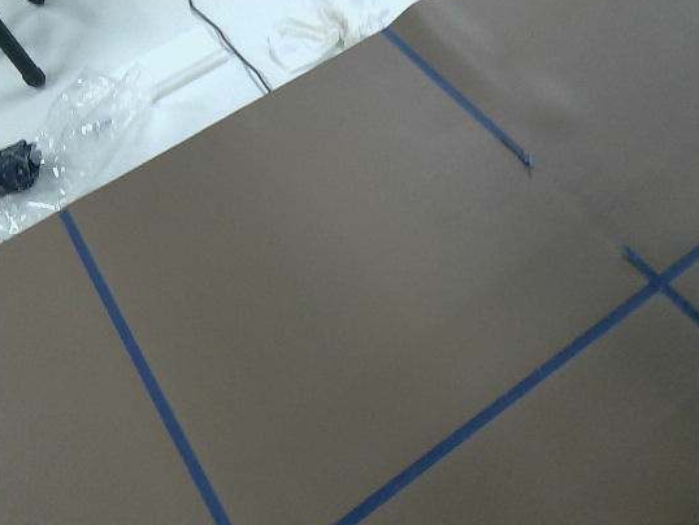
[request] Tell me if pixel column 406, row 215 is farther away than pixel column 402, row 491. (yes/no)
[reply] yes
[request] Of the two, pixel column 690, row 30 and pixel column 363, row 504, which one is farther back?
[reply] pixel column 690, row 30
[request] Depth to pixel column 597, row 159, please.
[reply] approx. 565 millimetres
